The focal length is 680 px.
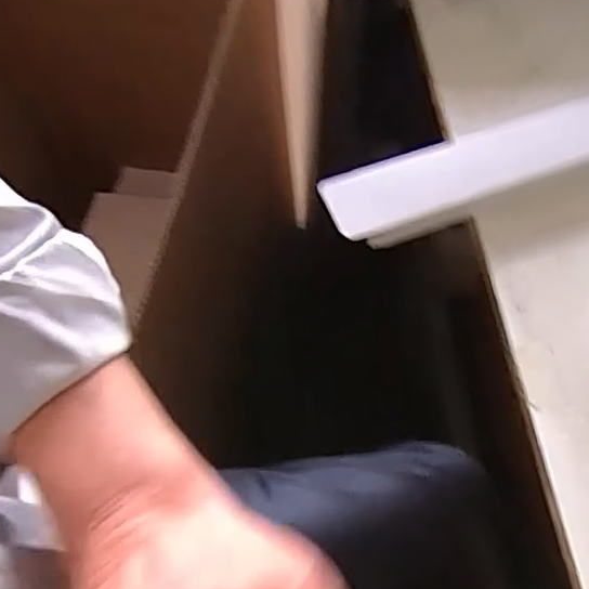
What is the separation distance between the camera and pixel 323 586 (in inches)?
9.06

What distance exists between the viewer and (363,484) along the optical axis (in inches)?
21.02

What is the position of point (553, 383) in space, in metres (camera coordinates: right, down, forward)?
(0.163, 0.056, 0.400)

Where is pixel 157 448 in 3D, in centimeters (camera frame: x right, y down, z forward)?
(-5.3, 6.4, 29.1)

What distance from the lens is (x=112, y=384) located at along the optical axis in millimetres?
308

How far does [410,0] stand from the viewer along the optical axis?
23.26 inches

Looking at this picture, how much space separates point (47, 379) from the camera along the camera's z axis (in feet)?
0.978

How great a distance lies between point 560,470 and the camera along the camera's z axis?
380 millimetres

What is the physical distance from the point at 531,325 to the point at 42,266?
0.913 ft

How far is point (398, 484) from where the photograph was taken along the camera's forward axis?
0.543 meters

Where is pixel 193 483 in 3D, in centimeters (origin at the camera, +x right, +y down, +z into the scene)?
(-3.7, 7.6, 28.0)

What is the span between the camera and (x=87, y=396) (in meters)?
0.299

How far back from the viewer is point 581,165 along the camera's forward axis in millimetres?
463
